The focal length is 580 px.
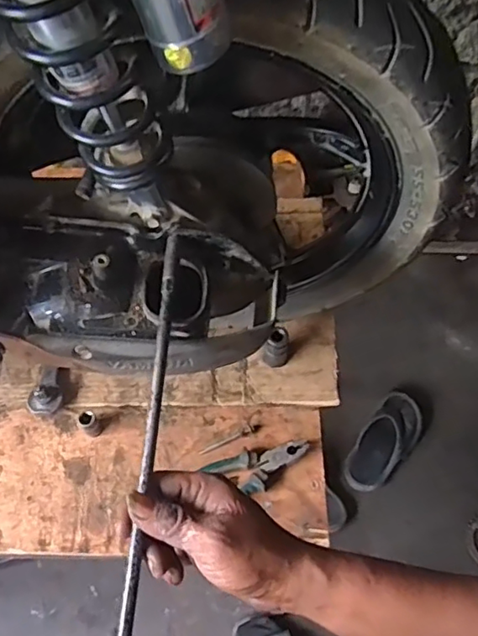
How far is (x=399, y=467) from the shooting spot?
4.576 ft

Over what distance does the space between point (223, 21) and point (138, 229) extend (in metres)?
0.172

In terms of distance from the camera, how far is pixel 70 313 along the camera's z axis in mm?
434

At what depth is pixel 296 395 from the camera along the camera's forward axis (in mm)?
730

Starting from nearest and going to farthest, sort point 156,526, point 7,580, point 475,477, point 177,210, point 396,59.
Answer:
point 156,526 < point 396,59 < point 177,210 < point 7,580 < point 475,477

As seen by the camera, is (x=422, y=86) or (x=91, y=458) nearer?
(x=422, y=86)

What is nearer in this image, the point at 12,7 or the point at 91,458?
the point at 12,7

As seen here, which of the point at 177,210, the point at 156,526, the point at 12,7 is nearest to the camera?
the point at 12,7

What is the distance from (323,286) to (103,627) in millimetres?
983

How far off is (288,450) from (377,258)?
0.794 feet

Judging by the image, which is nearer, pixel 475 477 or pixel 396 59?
pixel 396 59

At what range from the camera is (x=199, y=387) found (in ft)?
2.408

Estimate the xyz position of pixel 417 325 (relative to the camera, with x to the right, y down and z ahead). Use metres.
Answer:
(0.480, 0.030, 1.617)

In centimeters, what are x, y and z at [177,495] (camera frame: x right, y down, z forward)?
(-4.2, 12.3, 38.4)

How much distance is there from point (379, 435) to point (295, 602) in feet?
3.521

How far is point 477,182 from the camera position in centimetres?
185.9

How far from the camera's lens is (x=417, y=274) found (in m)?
1.693

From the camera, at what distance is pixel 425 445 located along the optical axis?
56.61 inches

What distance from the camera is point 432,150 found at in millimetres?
471

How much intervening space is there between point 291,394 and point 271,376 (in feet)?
0.112

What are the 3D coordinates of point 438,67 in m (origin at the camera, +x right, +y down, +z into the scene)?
(0.134, -0.168, 0.422)

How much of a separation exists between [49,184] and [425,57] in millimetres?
289

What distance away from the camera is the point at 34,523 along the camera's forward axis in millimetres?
639
